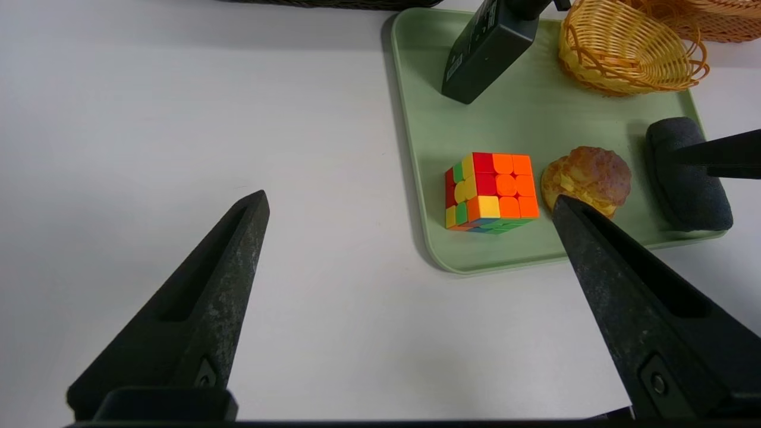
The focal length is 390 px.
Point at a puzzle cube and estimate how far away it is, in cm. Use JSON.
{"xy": [492, 205], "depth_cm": 29.9}
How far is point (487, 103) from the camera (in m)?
0.392
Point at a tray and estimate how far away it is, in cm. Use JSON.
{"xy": [537, 116], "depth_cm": 40.5}
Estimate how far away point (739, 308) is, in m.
0.418
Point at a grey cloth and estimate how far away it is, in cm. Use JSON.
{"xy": [688, 191], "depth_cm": 38.7}
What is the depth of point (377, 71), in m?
0.369
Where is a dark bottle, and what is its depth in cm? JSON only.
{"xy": [495, 39], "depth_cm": 29.6}
